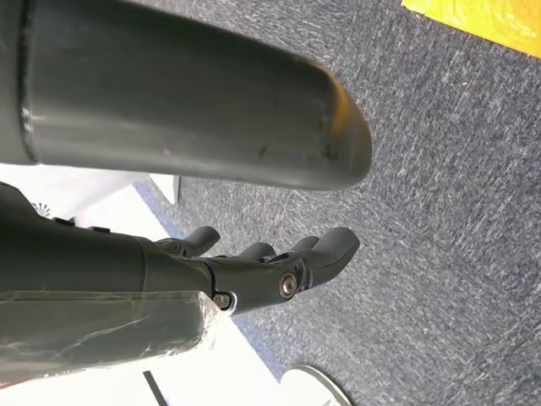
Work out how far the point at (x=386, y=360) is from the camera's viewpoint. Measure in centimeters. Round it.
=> approximately 87 cm
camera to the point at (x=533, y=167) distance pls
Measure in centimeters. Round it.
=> approximately 53 cm
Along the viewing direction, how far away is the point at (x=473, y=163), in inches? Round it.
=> approximately 23 in
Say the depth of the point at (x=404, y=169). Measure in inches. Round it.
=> approximately 27 in
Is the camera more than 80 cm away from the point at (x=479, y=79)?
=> no
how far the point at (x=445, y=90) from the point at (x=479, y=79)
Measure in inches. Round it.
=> approximately 2 in
